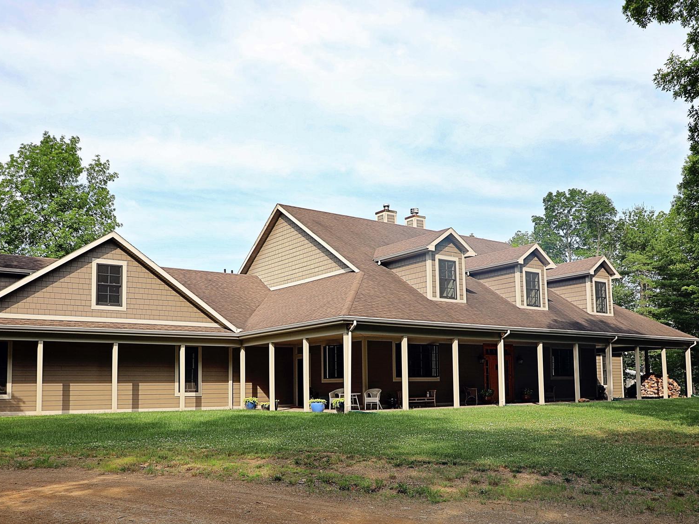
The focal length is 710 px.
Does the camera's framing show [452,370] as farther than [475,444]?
Yes

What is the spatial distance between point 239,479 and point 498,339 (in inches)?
609

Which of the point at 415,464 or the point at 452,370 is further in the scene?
the point at 452,370

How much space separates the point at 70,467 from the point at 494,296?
19.1 meters

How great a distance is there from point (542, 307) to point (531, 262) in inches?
70.6

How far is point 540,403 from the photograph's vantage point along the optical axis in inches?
964

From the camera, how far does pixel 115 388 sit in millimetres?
21803

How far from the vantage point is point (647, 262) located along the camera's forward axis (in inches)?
1706

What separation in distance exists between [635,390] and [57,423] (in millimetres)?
24686

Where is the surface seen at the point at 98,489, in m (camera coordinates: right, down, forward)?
(-2.97, 2.69, 8.45)

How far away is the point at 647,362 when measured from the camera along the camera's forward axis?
3781 cm

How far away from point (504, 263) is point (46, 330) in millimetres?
16018

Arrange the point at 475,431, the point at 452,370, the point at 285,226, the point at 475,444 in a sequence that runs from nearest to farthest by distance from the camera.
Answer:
the point at 475,444 → the point at 475,431 → the point at 452,370 → the point at 285,226

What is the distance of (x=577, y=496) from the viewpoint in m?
8.19

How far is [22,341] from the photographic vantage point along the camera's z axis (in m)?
21.7

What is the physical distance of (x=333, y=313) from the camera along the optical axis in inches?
789

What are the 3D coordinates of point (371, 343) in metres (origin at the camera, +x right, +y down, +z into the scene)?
(0.74, 2.74, 23.79)

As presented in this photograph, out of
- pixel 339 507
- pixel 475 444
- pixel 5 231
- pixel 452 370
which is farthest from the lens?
pixel 5 231

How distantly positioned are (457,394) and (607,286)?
11166 mm

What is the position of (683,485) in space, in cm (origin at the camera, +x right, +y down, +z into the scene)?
(419, 281, 872)

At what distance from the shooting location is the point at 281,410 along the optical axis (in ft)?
75.2

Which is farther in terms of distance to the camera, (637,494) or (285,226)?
(285,226)

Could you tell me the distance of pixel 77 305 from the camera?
880 inches
